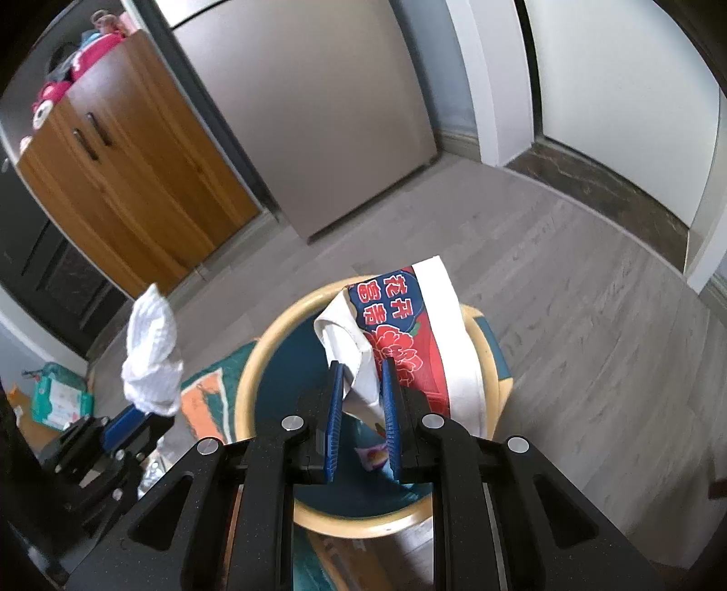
**Give the range difference of the matt grey wood-grain floor at [591, 318] relative to the smooth-rimmed bin at [254, 364].
a) 5 inches
b) 4 inches**
a) 5 inches

**How far would I have to move to get from the point at [436, 91] to the matt grey wood-grain floor at [591, 318] in a straight line?
a) 45 inches
b) 32 inches**
b) 32 inches

**The glossy printed wrapper at [409, 345] and the point at [515, 409]: distance?
a) 15 inches
b) 9 inches**
a) 15 inches

**Taking depth into account, what's the distance between the point at [588, 186] and the smooth-rimmed bin at [254, 364]?
a) 38 inches
b) 62 inches
c) 23 inches
d) 101 inches**
a) 38 inches

**Tell me how far into the scene the point at [515, 409] sits, measured from the camera.
a) 28 inches
b) 5 inches
c) 9 inches
d) 16 inches**
d) 16 inches

